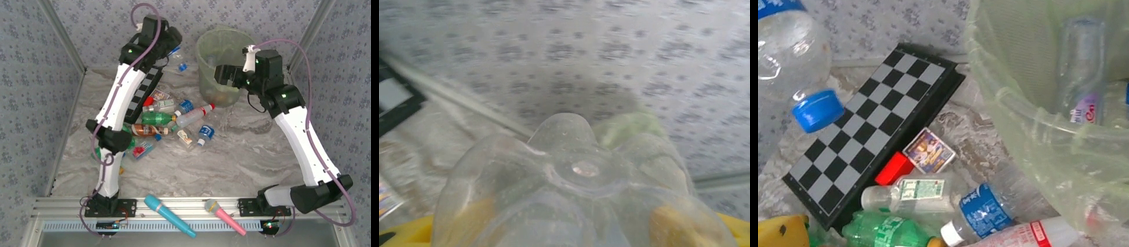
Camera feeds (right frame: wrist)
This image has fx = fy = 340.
Measured along the approach axis, the fingertips are short of the bin near [1038, 127] by 111 mm.
Compared with the fingertips, the bin near [1038, 127] sits off to the side by 41 mm right.
